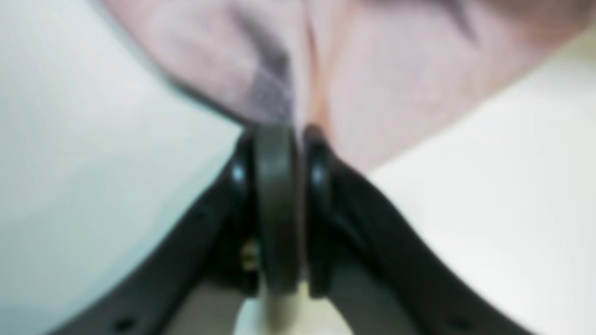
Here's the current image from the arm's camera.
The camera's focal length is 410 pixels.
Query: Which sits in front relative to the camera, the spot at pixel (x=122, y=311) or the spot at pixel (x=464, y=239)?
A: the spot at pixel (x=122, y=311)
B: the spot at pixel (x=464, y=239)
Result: A
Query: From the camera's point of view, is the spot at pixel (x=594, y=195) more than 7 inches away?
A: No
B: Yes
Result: A
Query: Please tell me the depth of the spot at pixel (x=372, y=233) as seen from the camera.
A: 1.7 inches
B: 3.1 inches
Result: B
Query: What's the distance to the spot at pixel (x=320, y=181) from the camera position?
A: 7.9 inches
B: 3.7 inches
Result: B
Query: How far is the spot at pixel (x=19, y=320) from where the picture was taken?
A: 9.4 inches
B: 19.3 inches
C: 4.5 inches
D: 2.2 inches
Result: C
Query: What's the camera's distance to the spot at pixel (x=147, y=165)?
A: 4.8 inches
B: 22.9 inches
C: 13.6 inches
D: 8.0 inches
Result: A
